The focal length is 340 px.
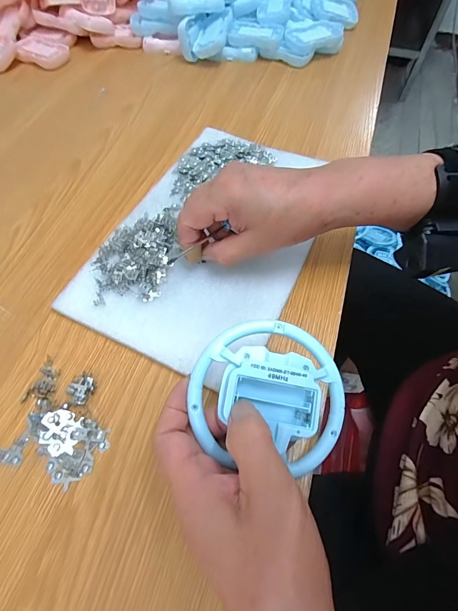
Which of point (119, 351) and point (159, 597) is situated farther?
point (119, 351)

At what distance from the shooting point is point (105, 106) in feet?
1.603

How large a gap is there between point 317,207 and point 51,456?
0.266 m

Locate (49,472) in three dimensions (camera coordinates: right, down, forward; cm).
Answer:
(-12.6, 11.7, 23.9)

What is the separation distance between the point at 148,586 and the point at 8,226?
353mm

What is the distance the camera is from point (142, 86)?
514 mm

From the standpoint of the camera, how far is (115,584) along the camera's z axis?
20.8cm

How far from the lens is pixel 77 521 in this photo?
224 millimetres

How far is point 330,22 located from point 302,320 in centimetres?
59.0

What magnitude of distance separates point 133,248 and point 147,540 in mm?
232

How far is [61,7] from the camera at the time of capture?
22.00 inches

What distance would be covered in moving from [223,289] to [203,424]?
0.125m

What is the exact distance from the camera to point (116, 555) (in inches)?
8.45

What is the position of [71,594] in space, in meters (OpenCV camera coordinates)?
(-0.094, 0.173, 0.205)

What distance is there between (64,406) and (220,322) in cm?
13.6

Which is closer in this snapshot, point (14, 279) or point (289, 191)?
point (289, 191)

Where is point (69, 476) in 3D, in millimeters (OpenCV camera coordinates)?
(-111, 119, 238)

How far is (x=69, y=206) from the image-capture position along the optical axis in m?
0.384

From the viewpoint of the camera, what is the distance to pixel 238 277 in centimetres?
31.2

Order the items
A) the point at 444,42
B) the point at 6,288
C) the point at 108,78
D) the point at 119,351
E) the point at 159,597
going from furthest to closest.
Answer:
the point at 444,42 > the point at 108,78 > the point at 6,288 > the point at 119,351 > the point at 159,597

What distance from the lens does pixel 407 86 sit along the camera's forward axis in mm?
1876

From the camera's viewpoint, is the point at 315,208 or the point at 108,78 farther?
the point at 108,78

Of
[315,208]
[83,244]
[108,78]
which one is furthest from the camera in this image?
[108,78]
